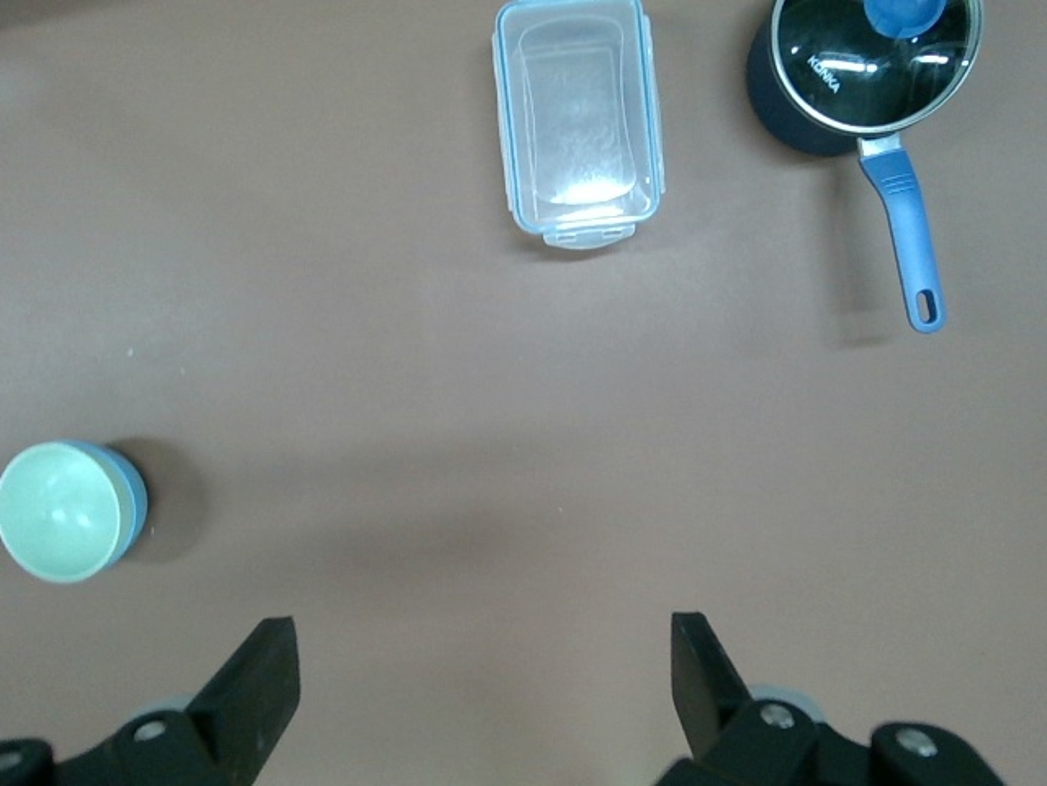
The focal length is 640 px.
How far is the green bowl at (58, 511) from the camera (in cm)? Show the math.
Actual span ≈ 14.0 cm
Opposite edges: (74, 441), (74, 582)
Apparent span = 582 - 441 = 141 px
Distance = focal length * actual span / apparent span = 640 * 14.0 / 141 = 63.5 cm
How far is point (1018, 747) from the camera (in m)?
0.658
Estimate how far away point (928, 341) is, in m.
0.623
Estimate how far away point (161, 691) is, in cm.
69.8
